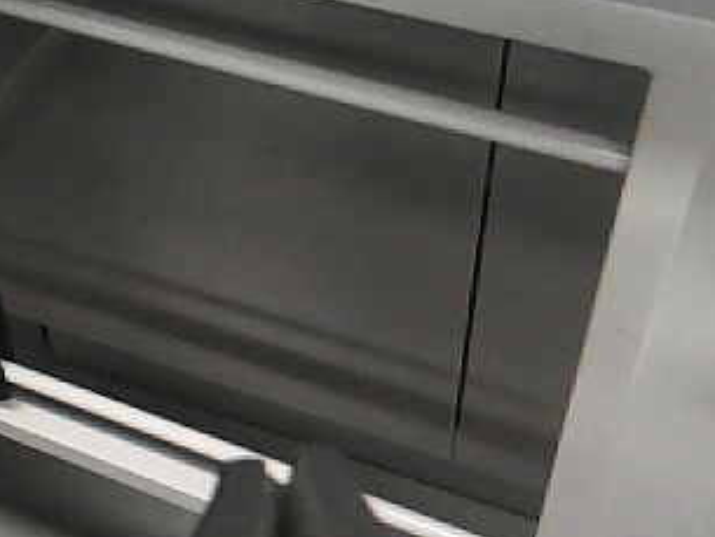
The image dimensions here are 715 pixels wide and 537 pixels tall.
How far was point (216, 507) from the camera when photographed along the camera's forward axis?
0.329ft

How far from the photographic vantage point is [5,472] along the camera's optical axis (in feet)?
3.628

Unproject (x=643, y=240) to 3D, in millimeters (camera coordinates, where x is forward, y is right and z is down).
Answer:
(373, 91, -9)

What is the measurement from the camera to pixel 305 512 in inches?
3.92

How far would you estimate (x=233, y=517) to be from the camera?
98mm

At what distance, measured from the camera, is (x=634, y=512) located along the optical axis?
1.596 ft

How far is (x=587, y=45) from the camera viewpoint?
32.1 centimetres

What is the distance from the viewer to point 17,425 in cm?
64.6

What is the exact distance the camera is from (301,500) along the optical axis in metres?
0.102

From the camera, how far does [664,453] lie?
0.452 metres
